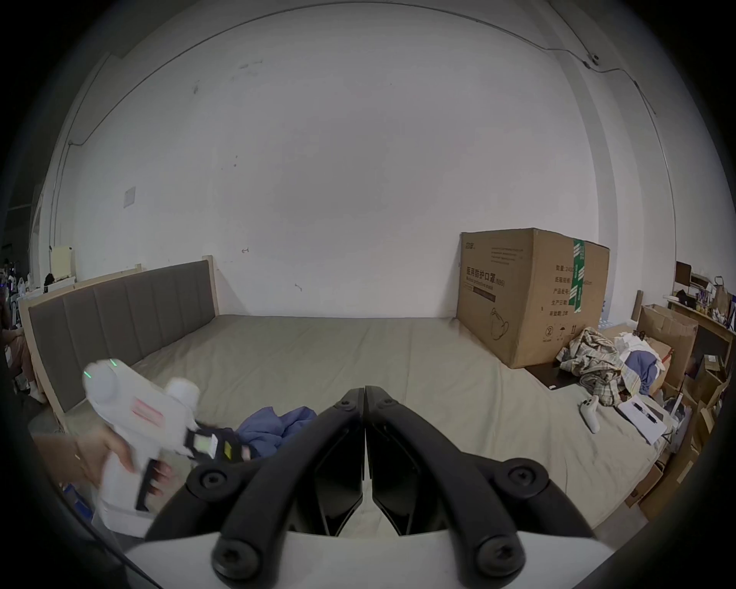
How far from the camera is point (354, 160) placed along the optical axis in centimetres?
102.4

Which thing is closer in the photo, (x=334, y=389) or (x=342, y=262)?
(x=334, y=389)

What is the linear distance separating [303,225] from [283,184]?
0.894 ft

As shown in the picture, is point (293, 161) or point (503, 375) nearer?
point (503, 375)

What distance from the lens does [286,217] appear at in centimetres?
109.7

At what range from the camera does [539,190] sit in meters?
1.02

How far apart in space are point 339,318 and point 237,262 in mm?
706

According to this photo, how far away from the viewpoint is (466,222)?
1.10 metres

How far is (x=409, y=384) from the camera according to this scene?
602 millimetres

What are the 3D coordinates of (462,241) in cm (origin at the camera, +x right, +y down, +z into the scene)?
(53.3, -29.9, 112.9)

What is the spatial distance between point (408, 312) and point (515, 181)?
3.465 ft

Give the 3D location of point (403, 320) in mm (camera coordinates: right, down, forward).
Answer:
(191, 135, 1163)

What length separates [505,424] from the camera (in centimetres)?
40.2

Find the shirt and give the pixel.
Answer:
[275, 426]

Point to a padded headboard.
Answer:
(120, 311)

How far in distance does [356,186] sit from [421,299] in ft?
2.35

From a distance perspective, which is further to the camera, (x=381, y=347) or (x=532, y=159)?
(x=532, y=159)

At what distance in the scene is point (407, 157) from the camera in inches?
39.99

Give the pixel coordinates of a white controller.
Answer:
(589,411)

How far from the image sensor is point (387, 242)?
113.3cm
